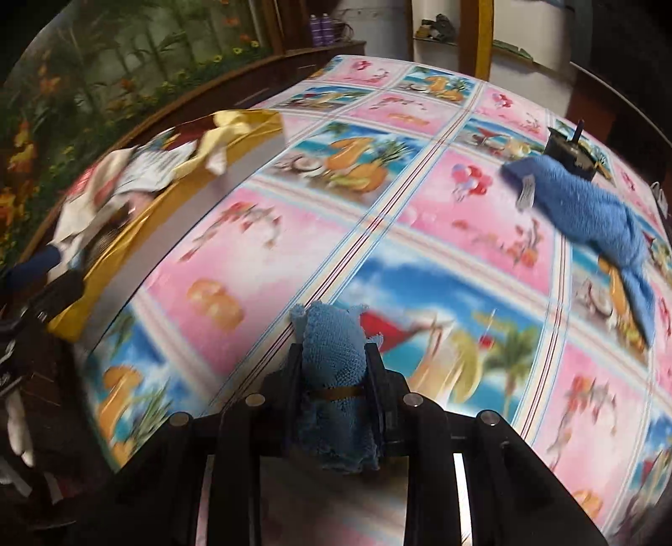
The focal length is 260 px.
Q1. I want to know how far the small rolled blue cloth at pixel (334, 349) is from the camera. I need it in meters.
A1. 0.101 m

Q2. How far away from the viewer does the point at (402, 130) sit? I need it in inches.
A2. 9.6 in

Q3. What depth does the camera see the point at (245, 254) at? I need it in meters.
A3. 0.173 m

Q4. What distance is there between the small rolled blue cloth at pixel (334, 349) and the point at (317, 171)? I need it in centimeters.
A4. 17.1 cm

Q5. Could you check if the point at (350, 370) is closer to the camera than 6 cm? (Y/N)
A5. N

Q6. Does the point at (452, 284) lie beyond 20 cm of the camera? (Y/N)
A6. N

